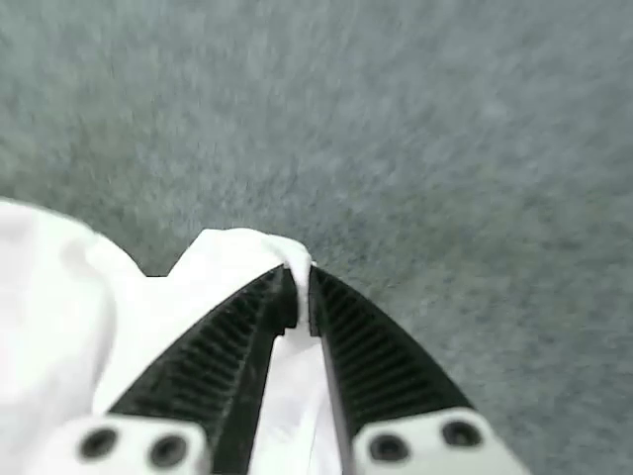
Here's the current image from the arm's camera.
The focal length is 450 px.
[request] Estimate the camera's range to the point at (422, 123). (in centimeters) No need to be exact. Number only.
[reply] 26
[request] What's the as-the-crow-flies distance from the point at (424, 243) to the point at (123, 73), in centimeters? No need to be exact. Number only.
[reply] 20
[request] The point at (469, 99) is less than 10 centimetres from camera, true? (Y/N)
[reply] N
